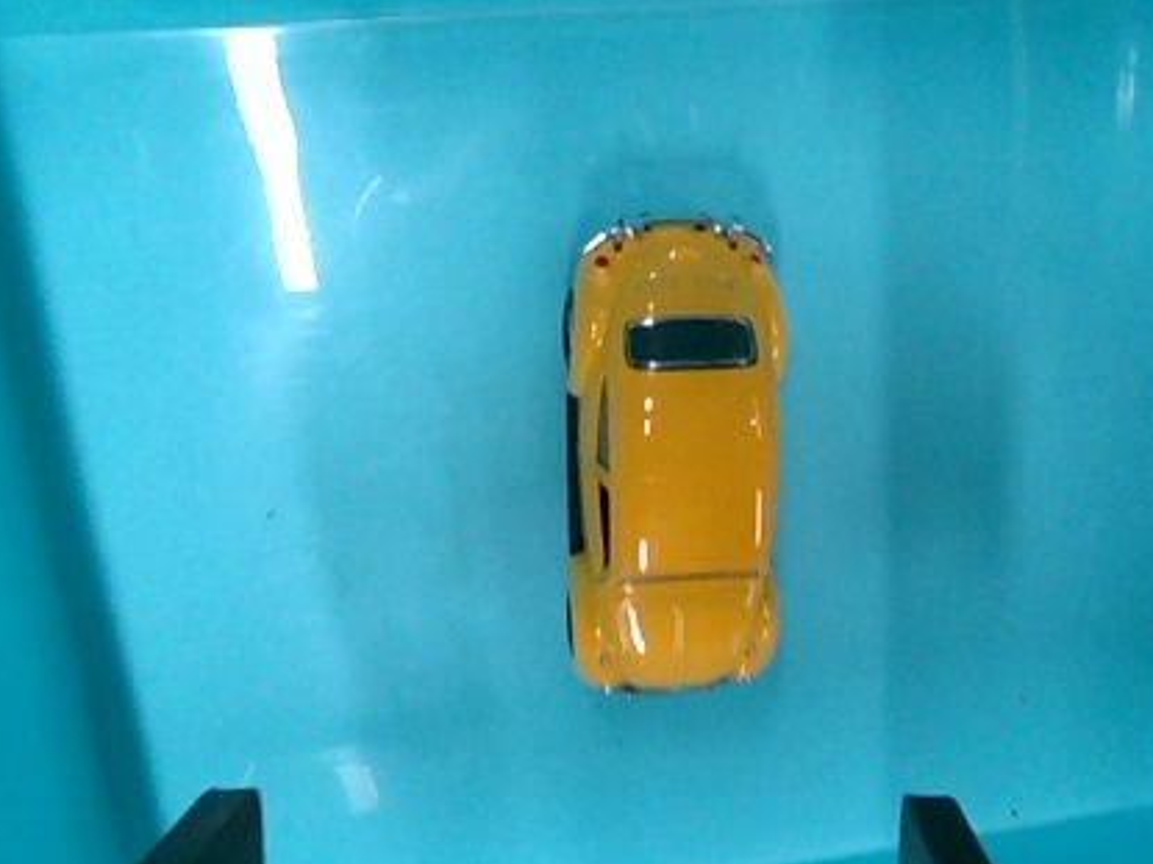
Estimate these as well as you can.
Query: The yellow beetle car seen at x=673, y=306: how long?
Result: 92 millimetres
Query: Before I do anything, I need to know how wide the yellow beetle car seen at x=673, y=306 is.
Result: 41 millimetres
